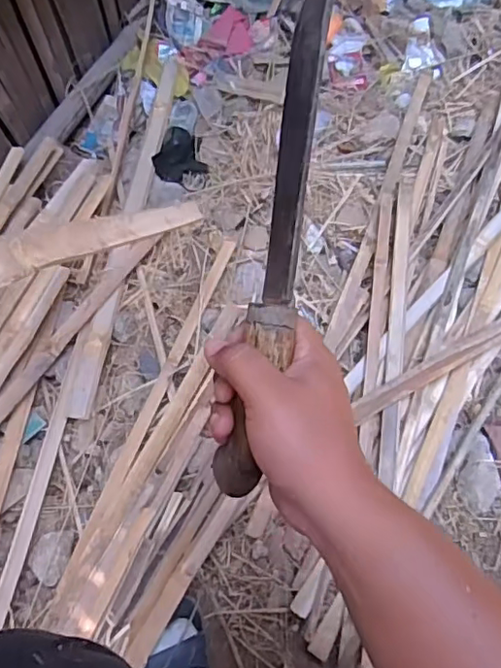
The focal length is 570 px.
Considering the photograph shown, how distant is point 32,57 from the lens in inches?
37.49

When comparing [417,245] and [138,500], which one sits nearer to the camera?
[138,500]

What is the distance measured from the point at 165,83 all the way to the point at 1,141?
1.113 ft

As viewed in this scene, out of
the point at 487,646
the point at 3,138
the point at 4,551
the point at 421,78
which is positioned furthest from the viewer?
the point at 421,78

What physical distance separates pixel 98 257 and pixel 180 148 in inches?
10.55

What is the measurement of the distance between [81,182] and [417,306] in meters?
0.559

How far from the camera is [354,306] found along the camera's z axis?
83.3 centimetres

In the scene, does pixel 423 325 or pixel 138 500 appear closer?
pixel 138 500

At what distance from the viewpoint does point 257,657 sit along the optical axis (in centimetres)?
68.9

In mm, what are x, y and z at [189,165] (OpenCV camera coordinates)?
(-109, -303, 1014)

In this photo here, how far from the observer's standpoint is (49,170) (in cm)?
93.6

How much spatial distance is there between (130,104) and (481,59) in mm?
688

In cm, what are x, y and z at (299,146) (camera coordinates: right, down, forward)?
(3.1, -11.7, 35.2)

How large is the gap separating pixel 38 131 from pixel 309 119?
2.639ft

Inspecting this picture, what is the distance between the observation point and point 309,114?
34.7cm

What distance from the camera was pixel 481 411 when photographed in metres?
0.758

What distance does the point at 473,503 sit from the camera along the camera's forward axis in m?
0.726

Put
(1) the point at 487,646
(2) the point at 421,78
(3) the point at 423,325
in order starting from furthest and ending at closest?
(2) the point at 421,78
(3) the point at 423,325
(1) the point at 487,646

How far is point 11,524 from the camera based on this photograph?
2.376 ft

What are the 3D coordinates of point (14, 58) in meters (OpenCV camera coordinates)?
(-0.386, -0.449, 0.913)

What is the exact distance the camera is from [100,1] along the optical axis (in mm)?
1091

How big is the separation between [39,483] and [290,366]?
1.757ft
